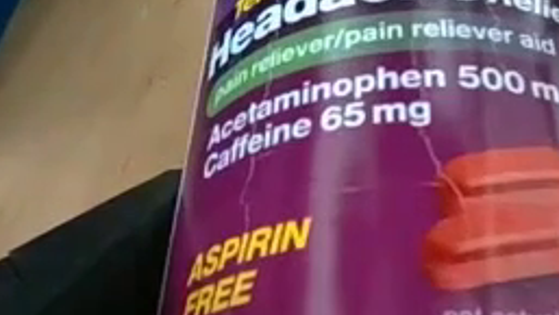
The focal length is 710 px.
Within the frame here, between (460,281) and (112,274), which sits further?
(112,274)

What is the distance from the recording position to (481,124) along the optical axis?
6.7 cm

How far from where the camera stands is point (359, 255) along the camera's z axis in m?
0.06

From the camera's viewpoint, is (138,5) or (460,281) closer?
(460,281)

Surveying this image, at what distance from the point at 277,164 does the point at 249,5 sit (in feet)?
0.09

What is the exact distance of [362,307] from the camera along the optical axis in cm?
6.0

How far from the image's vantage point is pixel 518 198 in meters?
0.06

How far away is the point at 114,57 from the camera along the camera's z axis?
153mm

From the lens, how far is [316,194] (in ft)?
0.22

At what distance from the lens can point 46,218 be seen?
0.13 meters

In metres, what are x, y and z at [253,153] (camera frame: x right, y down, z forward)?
(-0.003, -0.001, 0.074)

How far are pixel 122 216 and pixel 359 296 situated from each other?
40 millimetres

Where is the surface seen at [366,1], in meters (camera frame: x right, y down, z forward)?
(0.010, -0.017, 0.077)

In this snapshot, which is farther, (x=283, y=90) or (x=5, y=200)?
(x=5, y=200)

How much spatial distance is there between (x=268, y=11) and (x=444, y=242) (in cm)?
3.7

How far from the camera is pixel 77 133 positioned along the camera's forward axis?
0.14 meters

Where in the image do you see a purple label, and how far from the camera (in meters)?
(396, 129), 0.067 meters
